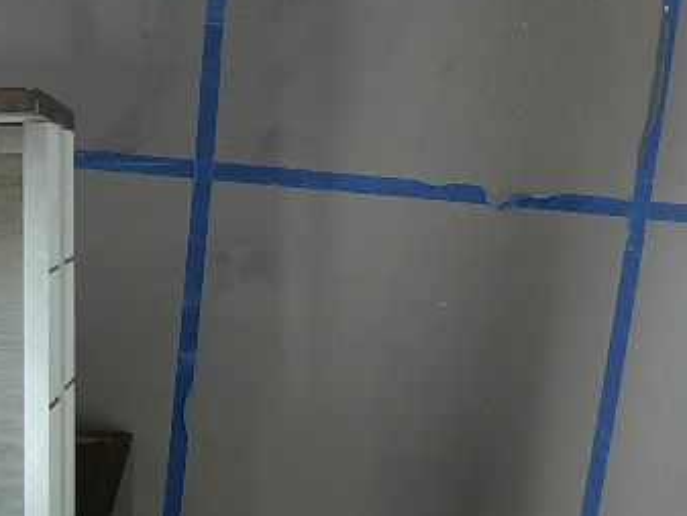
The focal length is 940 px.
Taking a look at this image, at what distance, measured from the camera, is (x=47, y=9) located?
480 mm

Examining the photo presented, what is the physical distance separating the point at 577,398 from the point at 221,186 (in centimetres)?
23.5

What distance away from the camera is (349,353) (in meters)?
0.532

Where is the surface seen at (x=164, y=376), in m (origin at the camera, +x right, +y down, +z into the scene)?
(-0.101, 0.066, 0.524)

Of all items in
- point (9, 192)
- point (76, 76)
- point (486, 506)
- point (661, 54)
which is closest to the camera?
point (9, 192)

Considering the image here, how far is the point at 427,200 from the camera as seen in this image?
1.709ft

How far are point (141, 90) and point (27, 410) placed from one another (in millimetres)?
205

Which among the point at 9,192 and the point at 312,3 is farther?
the point at 312,3

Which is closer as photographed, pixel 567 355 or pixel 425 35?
pixel 425 35

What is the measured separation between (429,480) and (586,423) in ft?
0.312

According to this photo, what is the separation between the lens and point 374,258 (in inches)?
20.62

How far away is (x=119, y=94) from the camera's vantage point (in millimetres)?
492

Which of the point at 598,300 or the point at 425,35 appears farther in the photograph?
the point at 598,300

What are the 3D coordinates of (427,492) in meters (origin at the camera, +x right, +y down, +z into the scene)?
(0.047, 0.135, 0.552)

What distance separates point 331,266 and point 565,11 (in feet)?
0.607

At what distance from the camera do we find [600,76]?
1.701 feet

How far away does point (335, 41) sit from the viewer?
500mm

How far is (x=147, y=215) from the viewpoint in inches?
19.93

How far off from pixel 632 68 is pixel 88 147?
29.6cm

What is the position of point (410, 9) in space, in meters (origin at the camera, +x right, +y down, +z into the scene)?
(0.035, -0.132, 0.501)

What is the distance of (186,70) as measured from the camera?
49.4 cm

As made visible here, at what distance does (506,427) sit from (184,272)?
0.203 m

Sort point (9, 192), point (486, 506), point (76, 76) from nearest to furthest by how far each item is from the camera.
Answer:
point (9, 192)
point (76, 76)
point (486, 506)
